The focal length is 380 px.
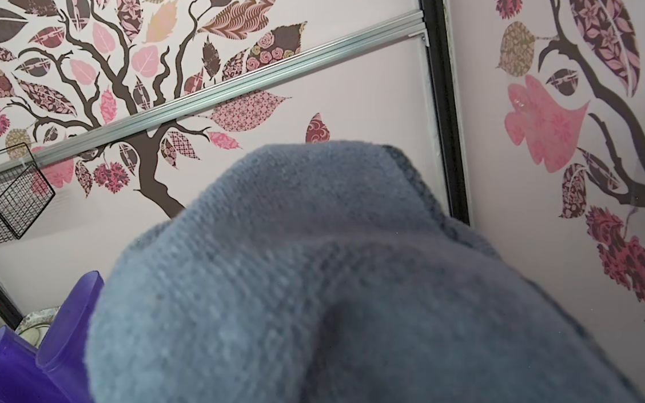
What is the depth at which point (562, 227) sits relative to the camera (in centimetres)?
55.0

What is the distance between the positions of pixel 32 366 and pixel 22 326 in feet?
1.743

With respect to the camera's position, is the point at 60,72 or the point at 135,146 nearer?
the point at 60,72

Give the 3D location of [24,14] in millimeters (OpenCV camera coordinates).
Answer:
(-580, -339, 616)

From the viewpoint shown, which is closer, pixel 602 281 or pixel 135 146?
pixel 602 281

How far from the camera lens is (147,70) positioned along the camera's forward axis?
715 millimetres

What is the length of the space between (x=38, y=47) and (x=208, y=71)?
13.95 inches

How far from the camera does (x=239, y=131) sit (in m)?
0.821

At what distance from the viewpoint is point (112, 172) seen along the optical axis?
2.728 ft

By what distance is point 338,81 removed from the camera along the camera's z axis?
79.2 centimetres

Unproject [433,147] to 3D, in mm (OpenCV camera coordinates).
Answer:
(231, -116, 901)

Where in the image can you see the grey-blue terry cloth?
[356, 325]

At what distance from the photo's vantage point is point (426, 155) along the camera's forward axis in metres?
0.911

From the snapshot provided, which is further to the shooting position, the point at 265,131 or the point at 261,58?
the point at 265,131

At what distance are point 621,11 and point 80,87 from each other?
2.725 feet

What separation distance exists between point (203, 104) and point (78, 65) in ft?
0.893

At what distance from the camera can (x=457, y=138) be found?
2.772 ft

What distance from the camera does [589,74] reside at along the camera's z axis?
397 millimetres
